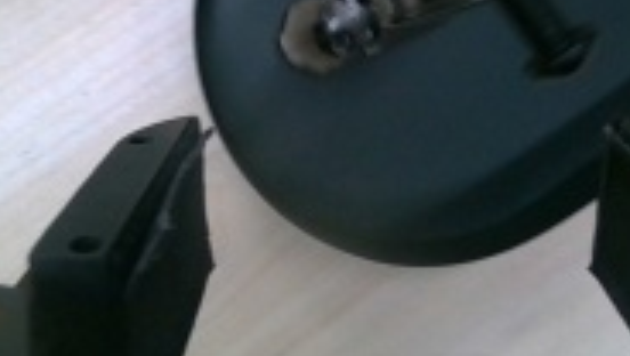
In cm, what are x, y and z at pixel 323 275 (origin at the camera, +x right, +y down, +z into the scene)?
(0.3, 3.4, 26.8)

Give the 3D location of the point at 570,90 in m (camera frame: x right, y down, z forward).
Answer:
(0.092, -0.032, 0.264)

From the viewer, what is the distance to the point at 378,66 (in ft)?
0.842

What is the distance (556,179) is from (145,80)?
5.88 inches

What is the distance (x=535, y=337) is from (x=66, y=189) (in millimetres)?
177

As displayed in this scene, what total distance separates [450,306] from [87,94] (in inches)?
5.85

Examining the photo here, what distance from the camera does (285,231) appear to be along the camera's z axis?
0.265 meters

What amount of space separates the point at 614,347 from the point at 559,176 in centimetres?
7.0

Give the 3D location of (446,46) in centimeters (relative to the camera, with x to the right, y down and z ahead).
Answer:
(4.6, -4.6, 25.7)

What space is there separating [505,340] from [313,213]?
3.41 inches

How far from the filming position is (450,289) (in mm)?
273

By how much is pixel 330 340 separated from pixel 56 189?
0.359ft

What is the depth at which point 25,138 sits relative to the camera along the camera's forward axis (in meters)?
0.253

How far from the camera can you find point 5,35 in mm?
247

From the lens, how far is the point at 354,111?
25.9 cm

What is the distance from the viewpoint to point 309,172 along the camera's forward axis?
26.1cm

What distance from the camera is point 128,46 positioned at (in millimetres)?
250

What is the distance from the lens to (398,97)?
0.850 feet
